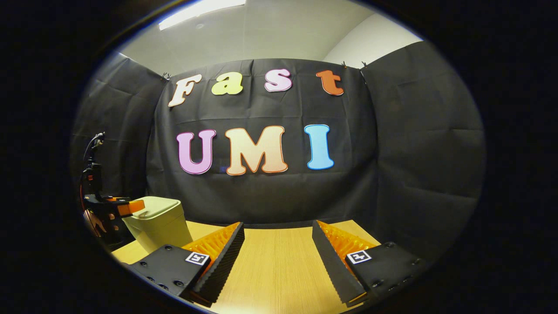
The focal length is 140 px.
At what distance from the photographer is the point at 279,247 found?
53.3 centimetres

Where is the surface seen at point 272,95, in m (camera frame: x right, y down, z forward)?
(-0.022, -0.566, 0.841)

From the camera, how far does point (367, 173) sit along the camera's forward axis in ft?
2.815

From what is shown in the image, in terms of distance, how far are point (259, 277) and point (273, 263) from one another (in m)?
0.098

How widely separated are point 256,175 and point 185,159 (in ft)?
1.616

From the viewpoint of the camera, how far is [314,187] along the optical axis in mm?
851

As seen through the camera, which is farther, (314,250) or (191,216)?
(191,216)

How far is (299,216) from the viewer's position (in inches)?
34.20

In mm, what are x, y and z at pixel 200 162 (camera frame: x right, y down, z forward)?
(-475, -60, 820)

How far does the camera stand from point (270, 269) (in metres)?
0.387

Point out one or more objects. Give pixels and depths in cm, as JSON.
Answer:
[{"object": "wooden table", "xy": [279, 266], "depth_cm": 40.3}]

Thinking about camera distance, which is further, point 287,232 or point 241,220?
point 241,220

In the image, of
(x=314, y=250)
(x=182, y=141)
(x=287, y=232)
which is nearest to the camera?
(x=314, y=250)

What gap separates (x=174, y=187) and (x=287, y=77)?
118.1 cm

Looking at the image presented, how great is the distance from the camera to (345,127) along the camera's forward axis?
835 mm

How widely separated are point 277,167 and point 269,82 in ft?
2.251

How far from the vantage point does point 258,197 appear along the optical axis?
853 mm

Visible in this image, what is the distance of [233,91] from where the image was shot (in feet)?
2.709
